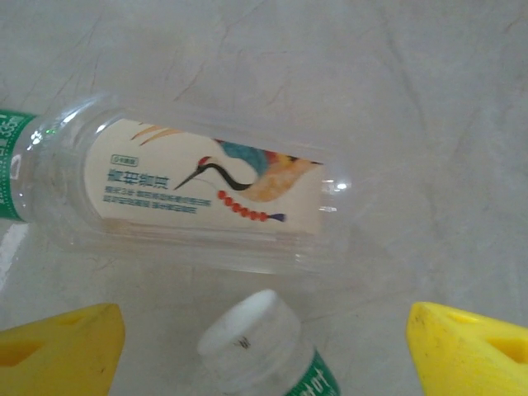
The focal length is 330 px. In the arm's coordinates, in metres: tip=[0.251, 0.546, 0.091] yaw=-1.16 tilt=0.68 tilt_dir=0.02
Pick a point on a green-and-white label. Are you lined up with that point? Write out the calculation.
Green-and-white label: pixel (13, 121)
Spot straight below the gripper: (239, 304)
Error right in the picture ≈ -0.078 m
Error up in the picture ≈ 0.063 m
Picture right, in the arm's axes = (cos(yaw), sin(yaw)) = (cos(-1.16), sin(-1.16)) = (0.399, -0.917)
Picture up, in the arm's axes = (-sin(yaw), cos(yaw)) = (0.917, 0.399)
Move = error right × picture right + error up × picture up = -0.078 × (0.399, -0.917) + 0.063 × (0.917, 0.399) = (0.027, 0.097) m
New position = tip + move = (0.251, 0.546) + (0.027, 0.097) = (0.278, 0.643) m
Distance to move = √(0.027² + 0.097²) = 0.101 m
Lined up (within 0.02 m)? 0.101 ≥ 0.02, so no
